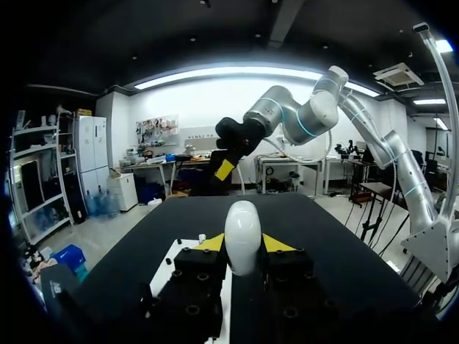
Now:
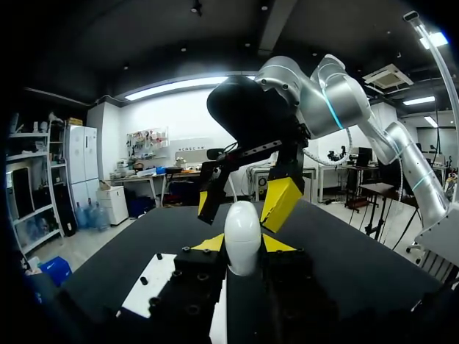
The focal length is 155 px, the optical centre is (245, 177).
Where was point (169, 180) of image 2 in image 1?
[178, 167]
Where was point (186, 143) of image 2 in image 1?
[196, 131]
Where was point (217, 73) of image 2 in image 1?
[228, 62]
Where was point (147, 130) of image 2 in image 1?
[156, 118]
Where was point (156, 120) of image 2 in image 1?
[165, 108]
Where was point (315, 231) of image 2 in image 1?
[308, 225]
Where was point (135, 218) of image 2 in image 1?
[144, 205]
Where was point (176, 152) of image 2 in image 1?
[186, 140]
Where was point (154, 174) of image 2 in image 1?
[164, 161]
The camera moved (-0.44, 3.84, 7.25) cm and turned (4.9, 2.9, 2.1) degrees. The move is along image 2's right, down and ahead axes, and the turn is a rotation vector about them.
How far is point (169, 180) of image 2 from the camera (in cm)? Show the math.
Same point in image 1: (178, 167)
Lens distortion: too large to triangulate
Estimated depth ≈ 246.4 cm
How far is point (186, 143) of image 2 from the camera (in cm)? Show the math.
Same point in image 1: (196, 131)
Lens distortion: small
Corrected for the turn = (196, 131) rotated by (-4.9, -2.9, -2.1) degrees = (187, 146)
Disparity in y = 146 − 143 = 3 px, too small to triangulate
Estimated depth ≈ 293.3 cm
